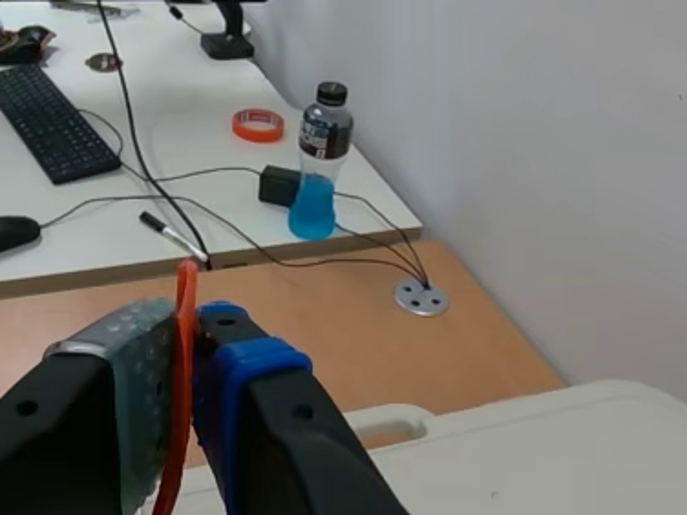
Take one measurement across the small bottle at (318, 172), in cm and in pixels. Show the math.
Actual size ≈ 22.3 cm
Endpoints: (306, 238), (336, 83)
Apparent size = √((336 − 306)² + (238 − 83)²) = 158 px
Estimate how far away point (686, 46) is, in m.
0.645
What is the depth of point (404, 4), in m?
1.052
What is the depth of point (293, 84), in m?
1.477
